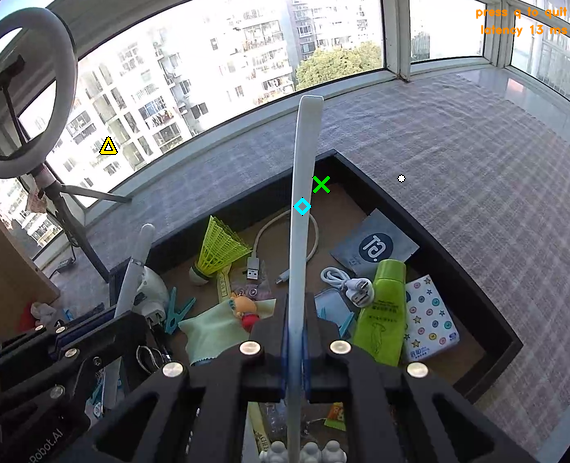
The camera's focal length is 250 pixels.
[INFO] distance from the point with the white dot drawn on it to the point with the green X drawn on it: 12.0 centimetres
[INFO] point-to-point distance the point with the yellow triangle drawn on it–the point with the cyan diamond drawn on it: 50.5 centimetres
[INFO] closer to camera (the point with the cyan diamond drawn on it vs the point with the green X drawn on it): the point with the cyan diamond drawn on it
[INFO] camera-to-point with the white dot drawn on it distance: 33.4 centimetres
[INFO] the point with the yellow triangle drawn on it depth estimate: 40.0 centimetres
